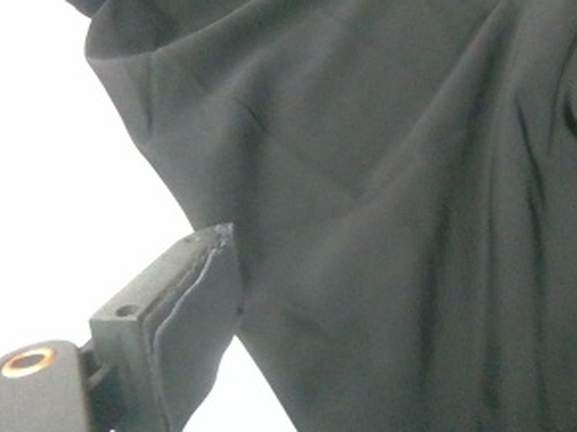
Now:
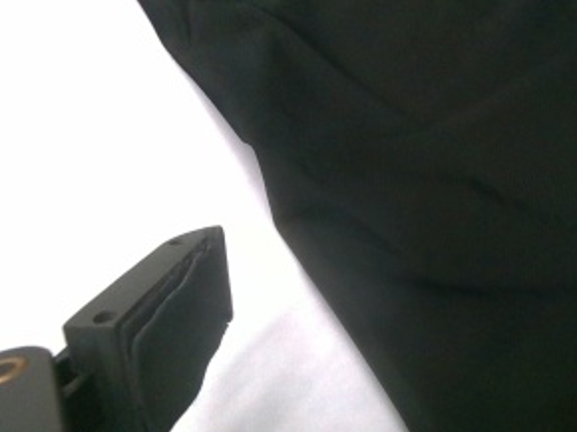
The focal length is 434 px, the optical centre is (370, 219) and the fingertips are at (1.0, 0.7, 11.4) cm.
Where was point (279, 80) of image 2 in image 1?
[239, 165]
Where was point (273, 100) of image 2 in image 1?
[234, 186]
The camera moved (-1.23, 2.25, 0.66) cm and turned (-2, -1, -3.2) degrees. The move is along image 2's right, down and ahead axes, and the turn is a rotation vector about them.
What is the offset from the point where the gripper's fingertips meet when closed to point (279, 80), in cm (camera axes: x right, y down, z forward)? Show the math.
Match in image 1: (239, 165)
Lens distortion: small
Without the rotation = (239, 165) rotated by (2, 1, 3.2) degrees = (250, 143)
Shift in y = 143 - 80 = 63 px
Pixels from centre = 143 - 219 = -76 px
Depth = (focal length * move down - pixels from centre * move ahead) / shift = (434 * 2.25 - (-76) * 0.66) / 63 = (976.5 - (-50.16)) / 63 = 1026.66 / 63 = 16.3 cm
Right of the camera = (x - centre x) * depth / focal length = (279 - 370) * 16.3 / 434 = -3.4 cm
Down from the camera = (y - centre y) * depth / focal length = (80 - 219) * 16.3 / 434 = -5.2 cm
From the fingertips = (right, down, depth) - fingertips = (-3.4, -5.2, 16.3) - (1.0, 0.7, 11.4) = (-4.4, -5.9, 4.9) cm
If I closed now, would that point be between the fingertips? no
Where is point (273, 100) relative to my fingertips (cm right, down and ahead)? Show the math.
Match in image 1: (234, 186)
Lens distortion: small
Without the rotation = (234, 186) rotated by (2, 1, 3.2) degrees = (244, 164)
Shift in y = 164 - 100 = 64 px
Pixels from centre = 164 - 219 = -55 px
Depth = (focal length * move down - pixels from centre * move ahead) / shift = (434 * 2.25 - (-55) * 0.66) / 64 = (976.5 - (-36.3)) / 64 = 1012.8 / 64 = 15.8 cm
Right of the camera = (x - centre x) * depth / focal length = (273 - 370) * 15.8 / 434 = -3.5 cm
Down from the camera = (y - centre y) * depth / focal length = (100 - 219) * 15.8 / 434 = -4.3 cm
From the fingertips = (right, down, depth) - fingertips = (-3.5, -4.3, 15.8) - (1.0, 0.7, 11.4) = (-4.5, -5.0, 4.4) cm
If I closed now, would that point be between the fingertips? no
